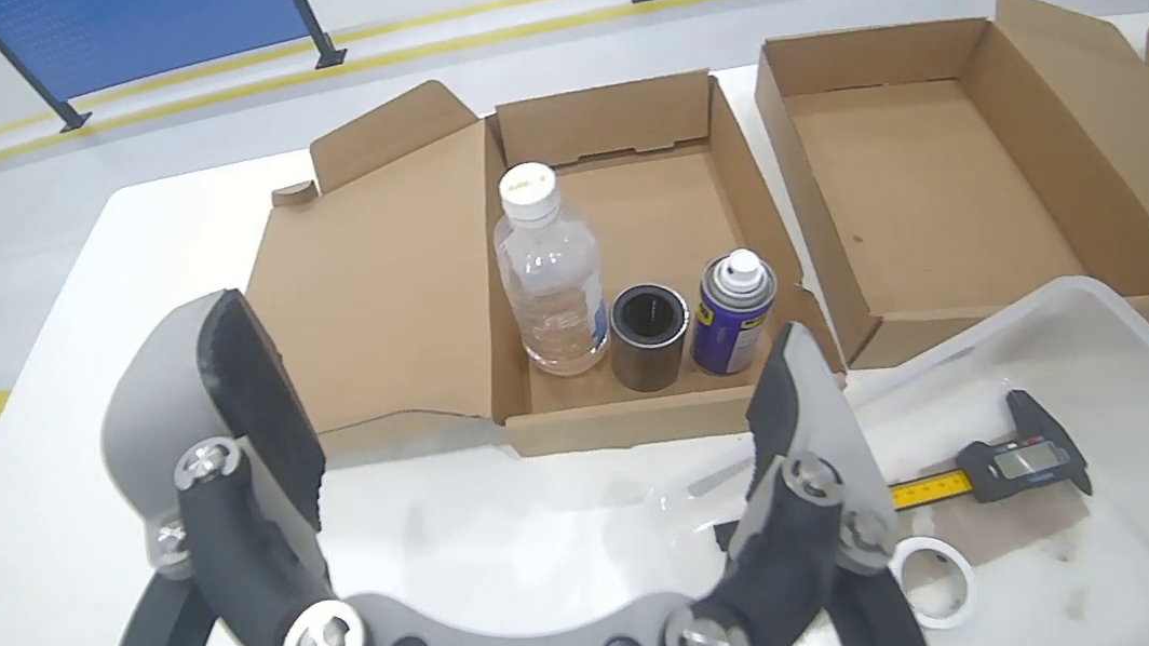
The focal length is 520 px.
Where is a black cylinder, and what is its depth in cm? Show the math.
Pixel: (650, 338)
Edges: (612, 337), (685, 339)
Size in the image = √((685 - 612)² + (339 - 337)²) = 73 px
Physical size ≈ 4.6 cm
Distance from the camera = focal length × physical size / size in the image = 520 × 4.6 / 73 = 32.8 cm
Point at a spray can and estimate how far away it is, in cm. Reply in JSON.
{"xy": [735, 317], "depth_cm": 30.9}
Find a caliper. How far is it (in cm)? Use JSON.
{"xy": [1011, 460], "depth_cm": 29.8}
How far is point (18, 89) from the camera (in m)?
2.526
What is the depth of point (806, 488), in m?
0.081
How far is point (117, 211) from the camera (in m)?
0.641
